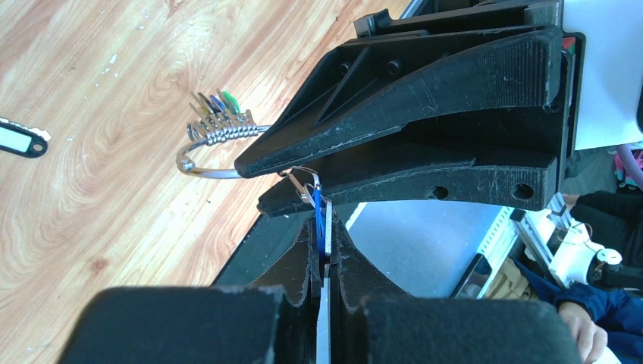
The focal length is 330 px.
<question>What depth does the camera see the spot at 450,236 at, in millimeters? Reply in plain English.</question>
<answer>The spot at 450,236 lies at roughly 625 millimeters from the camera.</answer>
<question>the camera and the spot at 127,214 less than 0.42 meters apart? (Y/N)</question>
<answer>Y</answer>
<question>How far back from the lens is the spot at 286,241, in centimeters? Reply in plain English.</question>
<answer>Measured from the camera, the spot at 286,241 is 42.8 centimeters away.</answer>
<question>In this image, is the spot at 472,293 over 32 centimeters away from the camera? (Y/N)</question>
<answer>Y</answer>
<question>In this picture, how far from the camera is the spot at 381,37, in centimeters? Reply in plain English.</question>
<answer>The spot at 381,37 is at a depth of 14.5 centimeters.</answer>
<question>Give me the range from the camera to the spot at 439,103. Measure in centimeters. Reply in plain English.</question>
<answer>From the lens, the spot at 439,103 is about 11.4 centimeters away.</answer>
